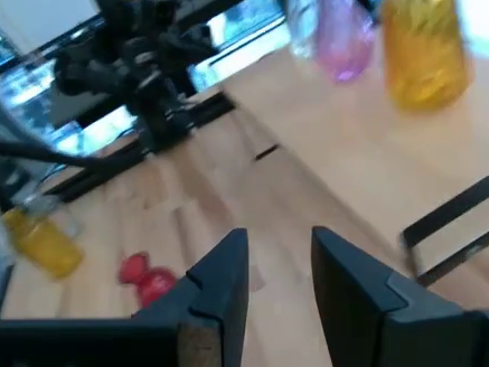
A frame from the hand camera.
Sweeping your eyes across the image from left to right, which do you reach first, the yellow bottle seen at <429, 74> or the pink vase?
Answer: the pink vase
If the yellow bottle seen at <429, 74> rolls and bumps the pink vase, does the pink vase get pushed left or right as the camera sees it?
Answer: left
